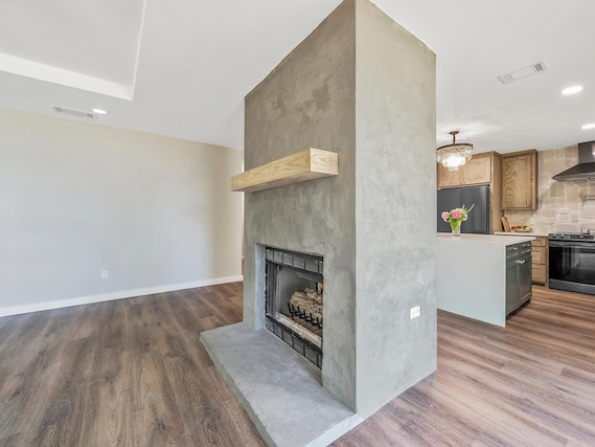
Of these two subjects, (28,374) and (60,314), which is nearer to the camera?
(28,374)

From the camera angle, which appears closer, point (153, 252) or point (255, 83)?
point (255, 83)

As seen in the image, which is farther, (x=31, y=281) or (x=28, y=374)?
(x=31, y=281)

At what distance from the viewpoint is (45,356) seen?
2.42 meters

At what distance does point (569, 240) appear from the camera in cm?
410

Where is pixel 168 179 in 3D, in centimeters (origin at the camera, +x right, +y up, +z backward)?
(-206, 71, -441)

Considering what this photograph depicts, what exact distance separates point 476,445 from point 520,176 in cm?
535

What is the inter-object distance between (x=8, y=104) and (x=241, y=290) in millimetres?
3676

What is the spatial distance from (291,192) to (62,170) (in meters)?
3.49

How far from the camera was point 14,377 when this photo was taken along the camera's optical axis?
2113mm

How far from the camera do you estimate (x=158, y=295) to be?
4.18 m

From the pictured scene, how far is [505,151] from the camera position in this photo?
4.91m

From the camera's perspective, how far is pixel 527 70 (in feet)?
7.39

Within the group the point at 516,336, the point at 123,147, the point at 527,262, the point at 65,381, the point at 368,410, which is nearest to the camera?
the point at 368,410

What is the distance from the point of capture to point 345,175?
1578 millimetres

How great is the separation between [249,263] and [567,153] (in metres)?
5.80

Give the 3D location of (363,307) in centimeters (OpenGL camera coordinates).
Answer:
(39, -49, -156)

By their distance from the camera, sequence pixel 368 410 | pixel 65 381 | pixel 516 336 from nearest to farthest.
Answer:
pixel 368 410 → pixel 65 381 → pixel 516 336

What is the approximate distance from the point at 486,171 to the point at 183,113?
525 centimetres

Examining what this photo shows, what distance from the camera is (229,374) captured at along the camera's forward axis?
1945 millimetres

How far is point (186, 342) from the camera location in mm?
2624

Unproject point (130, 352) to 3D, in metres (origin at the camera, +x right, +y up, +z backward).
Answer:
(-1.49, -1.15, -2.46)

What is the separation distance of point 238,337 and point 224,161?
331cm
